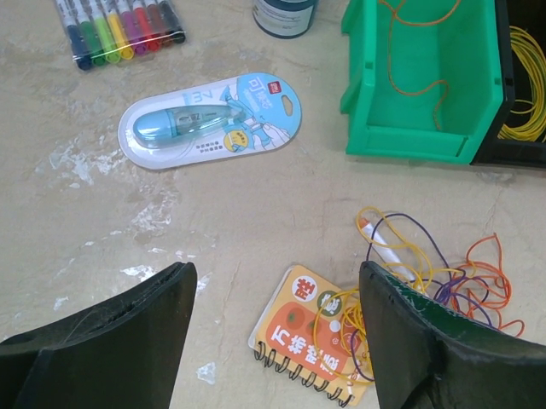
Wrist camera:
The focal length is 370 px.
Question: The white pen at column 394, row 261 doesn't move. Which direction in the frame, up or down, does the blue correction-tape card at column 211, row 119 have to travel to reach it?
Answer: Down.

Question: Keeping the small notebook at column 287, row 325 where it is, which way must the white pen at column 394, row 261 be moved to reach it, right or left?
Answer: Left.

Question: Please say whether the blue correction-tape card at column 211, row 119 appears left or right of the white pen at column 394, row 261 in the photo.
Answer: Left.

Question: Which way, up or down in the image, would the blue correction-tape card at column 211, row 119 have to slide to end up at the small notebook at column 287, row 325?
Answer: Down.

